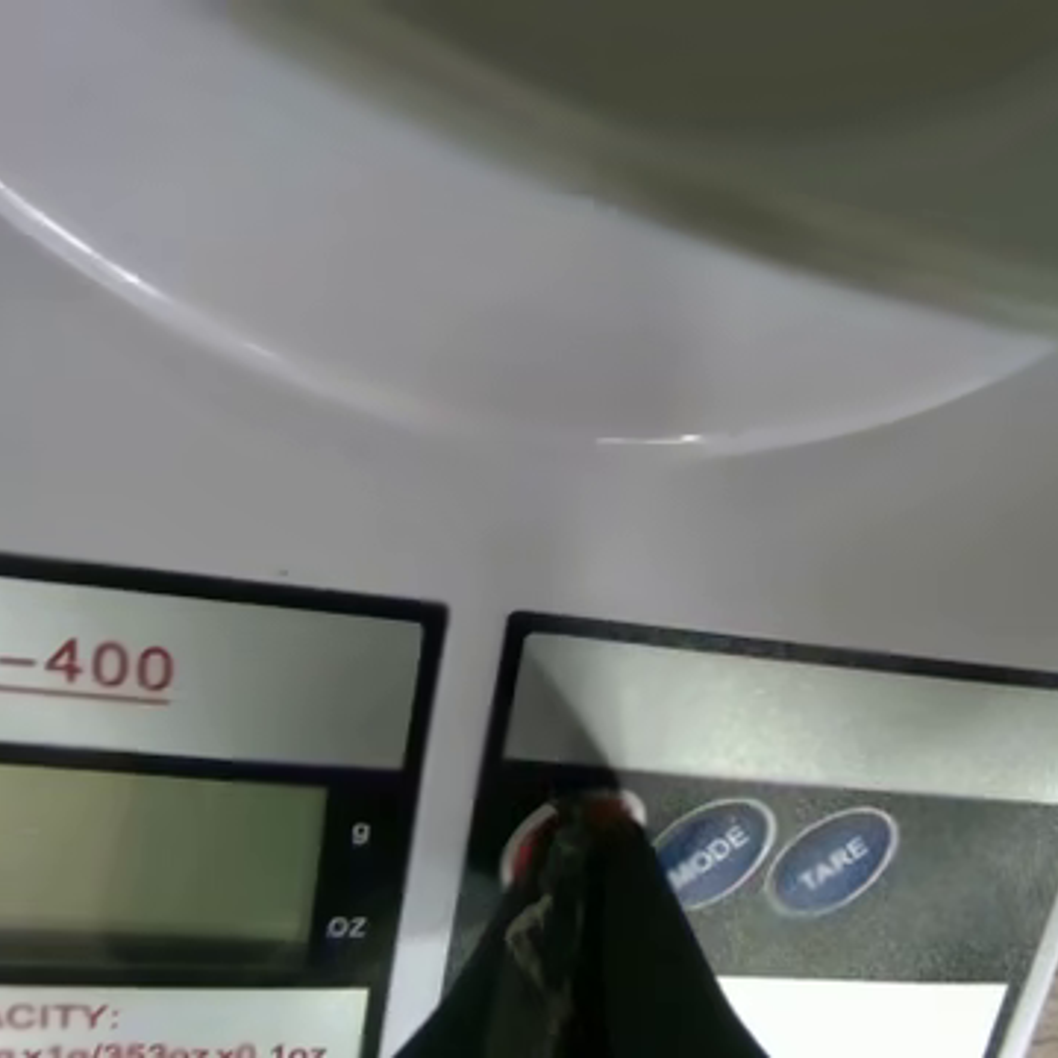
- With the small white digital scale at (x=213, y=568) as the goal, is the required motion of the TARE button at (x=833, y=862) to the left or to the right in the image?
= left
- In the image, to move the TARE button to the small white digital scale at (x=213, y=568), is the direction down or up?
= up
